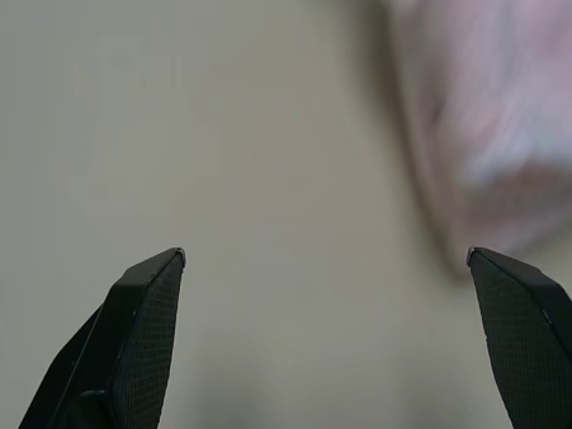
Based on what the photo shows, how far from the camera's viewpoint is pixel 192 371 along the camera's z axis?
8.59 inches

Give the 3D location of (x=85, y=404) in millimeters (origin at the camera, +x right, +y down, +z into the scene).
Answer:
(-31, 30, 76)

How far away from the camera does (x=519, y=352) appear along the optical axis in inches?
3.83

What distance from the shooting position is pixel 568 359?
0.264 feet

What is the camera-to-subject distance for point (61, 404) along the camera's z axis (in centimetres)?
7.4

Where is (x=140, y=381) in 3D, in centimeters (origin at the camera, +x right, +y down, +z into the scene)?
(-2.7, 3.1, 9.0)

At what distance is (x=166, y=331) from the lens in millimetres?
107

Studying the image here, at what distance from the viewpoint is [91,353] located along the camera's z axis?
0.083m

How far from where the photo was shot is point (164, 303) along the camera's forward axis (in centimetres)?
10.5

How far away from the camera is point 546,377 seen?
87mm

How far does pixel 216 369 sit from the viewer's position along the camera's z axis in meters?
0.220

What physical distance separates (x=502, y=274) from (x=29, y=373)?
0.653 feet

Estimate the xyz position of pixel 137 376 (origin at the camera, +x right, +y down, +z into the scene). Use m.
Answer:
(-0.027, 0.029, 0.088)
